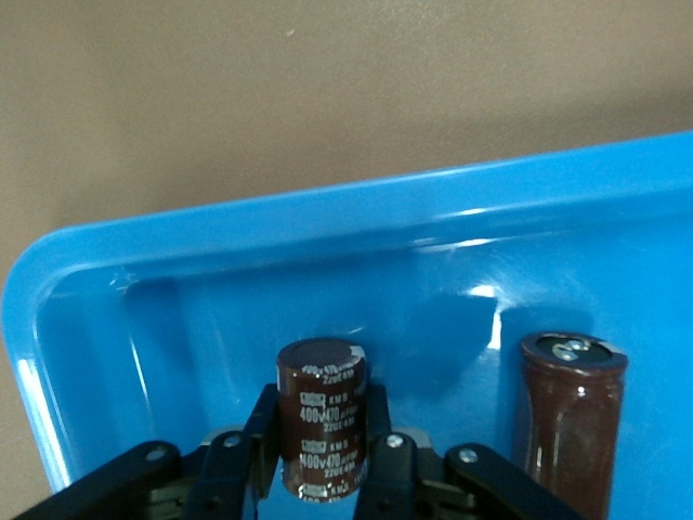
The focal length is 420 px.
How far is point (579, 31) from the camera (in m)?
0.126
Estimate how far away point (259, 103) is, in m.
0.143
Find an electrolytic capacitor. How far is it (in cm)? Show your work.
Location: (323, 402)
Edge pixels: (280, 420), (365, 420)
Apparent span = 365 - 280 = 85 px
Actual span ≈ 2.8 cm
Depth = focal length · actual span / apparent span = 420 · 2.8 / 85 = 13.8 cm
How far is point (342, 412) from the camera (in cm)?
13.3
